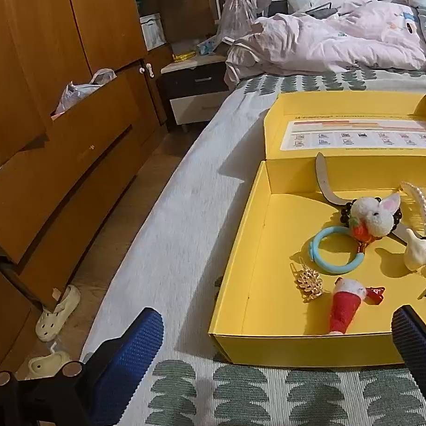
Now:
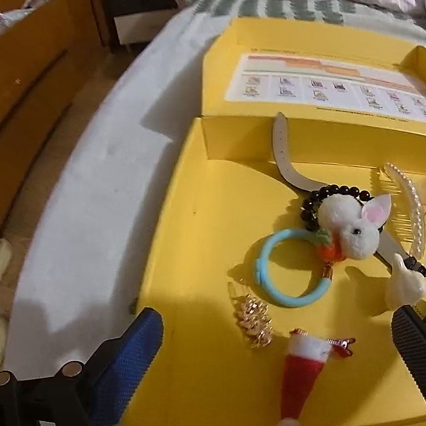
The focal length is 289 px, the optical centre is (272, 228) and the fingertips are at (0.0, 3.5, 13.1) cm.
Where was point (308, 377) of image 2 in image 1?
[350, 306]
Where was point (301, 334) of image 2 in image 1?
[343, 279]
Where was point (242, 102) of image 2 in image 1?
[293, 150]
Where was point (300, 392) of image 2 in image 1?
[344, 318]
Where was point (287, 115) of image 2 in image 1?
[324, 154]
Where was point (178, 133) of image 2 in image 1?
[247, 176]
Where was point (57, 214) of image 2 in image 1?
[151, 235]
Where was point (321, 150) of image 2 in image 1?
[352, 178]
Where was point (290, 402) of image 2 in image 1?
[337, 324]
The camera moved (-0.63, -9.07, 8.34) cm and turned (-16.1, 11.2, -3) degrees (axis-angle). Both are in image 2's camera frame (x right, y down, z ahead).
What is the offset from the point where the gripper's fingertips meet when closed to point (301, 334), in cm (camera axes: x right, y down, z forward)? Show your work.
Same point in image 1: (343, 279)
Lens distortion: small
Corrected for the turn = (343, 279) rotated by (16.1, -11.2, 3) degrees = (284, 199)
Disparity in y = 199 − 334 = -135 px
Pixels from centre = 199 − 228 = -29 px
Depth = (focal length × move down − pixels from centre × move ahead) ÷ disparity = (289 × (-9.07) − (-29) × 8.34) ÷ (-135) = (-2621.23 − (-241.86)) ÷ (-135) = -2379.37 ÷ (-135) = 17.6 cm
Right of the camera ≈ 1.9 cm
Down from the camera ≈ 6.8 cm
Offset = (right, down, depth) − fingertips = (1.9, 6.8, 17.6) − (0.0, 3.5, 13.1) = (1.9, 3.3, 4.5) cm
Is that point where the fingertips would close? no
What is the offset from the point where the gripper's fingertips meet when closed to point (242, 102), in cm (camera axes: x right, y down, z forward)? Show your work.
Same point in image 1: (293, 150)
Lens distortion: too large to triangulate
Depth by eye ≈ 26.3 cm
Right of the camera ≈ -2.9 cm
Down from the camera ≈ -12.3 cm
Offset = (right, down, depth) − fingertips = (-2.9, -12.3, 26.3) − (0.0, 3.5, 13.1) = (-2.9, -15.8, 13.2) cm
Is that point where the fingertips would close? no
